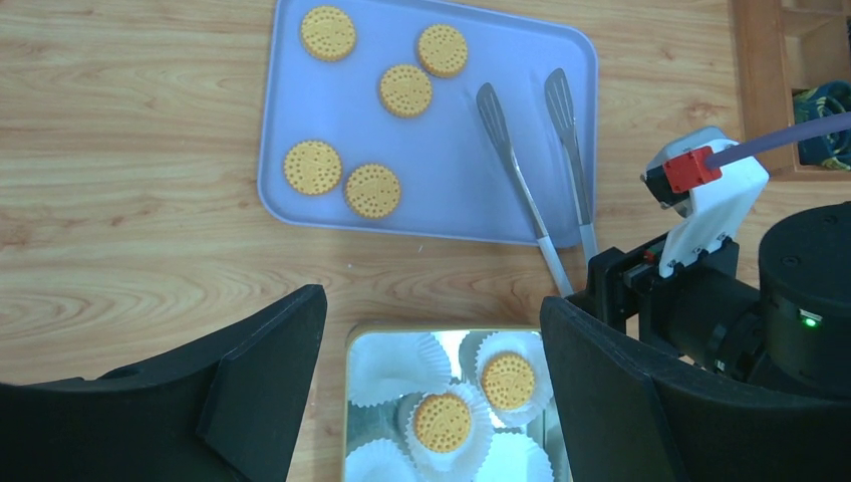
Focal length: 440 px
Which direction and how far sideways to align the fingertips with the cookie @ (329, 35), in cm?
left by 9.7 cm

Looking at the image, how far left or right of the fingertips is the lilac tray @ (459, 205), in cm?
right by 2.0 cm

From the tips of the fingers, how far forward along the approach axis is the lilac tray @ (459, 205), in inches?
roughly 8.0 in

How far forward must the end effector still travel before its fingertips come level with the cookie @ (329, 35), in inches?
roughly 11.9 in

